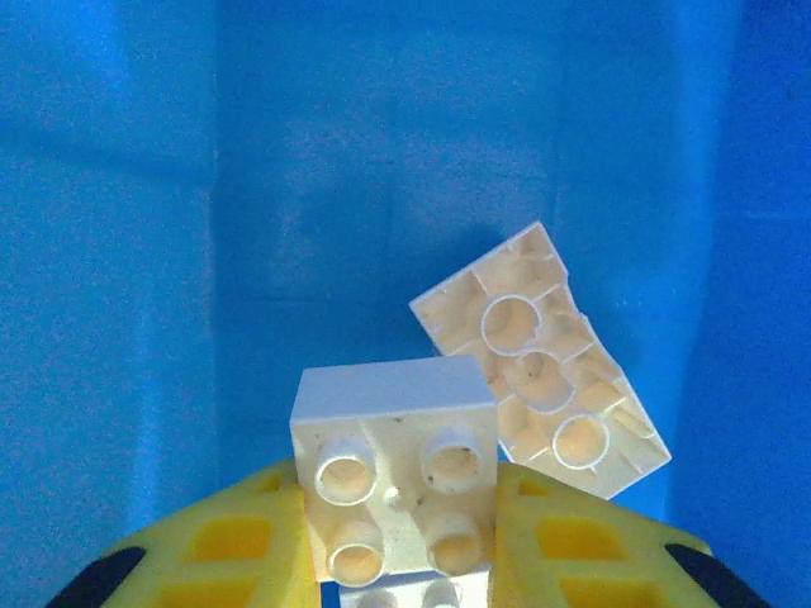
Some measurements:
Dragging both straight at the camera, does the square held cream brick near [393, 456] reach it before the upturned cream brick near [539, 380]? Yes
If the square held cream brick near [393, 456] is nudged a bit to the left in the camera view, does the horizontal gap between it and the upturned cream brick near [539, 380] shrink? No
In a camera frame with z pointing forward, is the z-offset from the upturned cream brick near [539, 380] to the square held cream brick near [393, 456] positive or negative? Negative
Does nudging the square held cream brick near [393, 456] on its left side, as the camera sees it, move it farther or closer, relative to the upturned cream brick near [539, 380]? Closer
